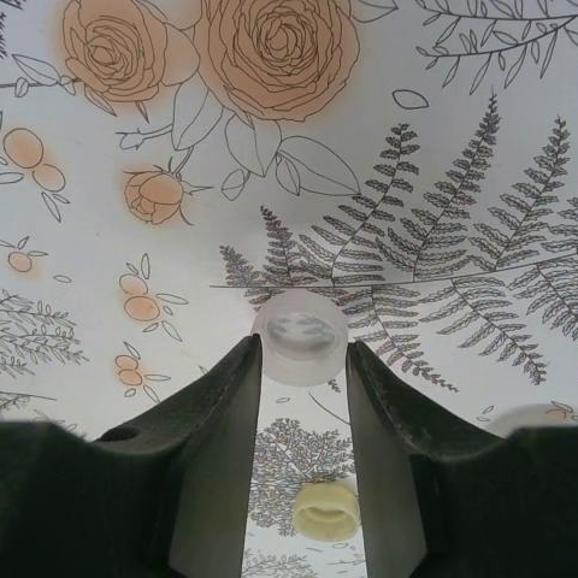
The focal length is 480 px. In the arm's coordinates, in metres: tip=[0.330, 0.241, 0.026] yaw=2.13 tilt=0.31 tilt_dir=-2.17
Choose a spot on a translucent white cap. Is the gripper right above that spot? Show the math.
Translucent white cap: pixel (300, 338)
Spot straight below the gripper: (307, 323)
Error right in the picture ≈ -0.003 m
Error up in the picture ≈ -0.006 m
Picture right, in the arm's axes = (cos(yaw), sin(yaw)) = (cos(2.13), sin(2.13)) = (-0.531, 0.848)
Picture up, in the arm's axes = (-sin(yaw), cos(yaw)) = (-0.848, -0.531)
Move = error right * picture right + error up * picture up = -0.003 * (-0.531, 0.848) + (-0.006) * (-0.848, -0.531) = (0.007, 0.001) m
New position = tip + move = (0.330, 0.241) + (0.007, 0.001) = (0.337, 0.242) m
Distance to move = sqrt(0.007^2 + 0.001^2) = 0.007 m
Lined up (within 0.02 m)? 0.007 < 0.02, so yes
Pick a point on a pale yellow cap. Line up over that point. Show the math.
Pale yellow cap: pixel (323, 508)
Spot straight below the gripper: (307, 323)
Error right in the picture ≈ 0.007 m
Error up in the picture ≈ -0.107 m
Picture right, in the arm's axes = (cos(yaw), sin(yaw)) = (cos(2.13), sin(2.13)) = (-0.531, 0.848)
Picture up, in the arm's axes = (-sin(yaw), cos(yaw)) = (-0.848, -0.531)
Move = error right * picture right + error up * picture up = 0.007 * (-0.531, 0.848) + (-0.107) * (-0.848, -0.531) = (0.087, 0.063) m
New position = tip + move = (0.330, 0.241) + (0.087, 0.063) = (0.417, 0.304) m
Distance to move = sqrt(0.087^2 + 0.063^2) = 0.107 m
Lined up already (within 0.02 m)? 0.107 >= 0.02, so no
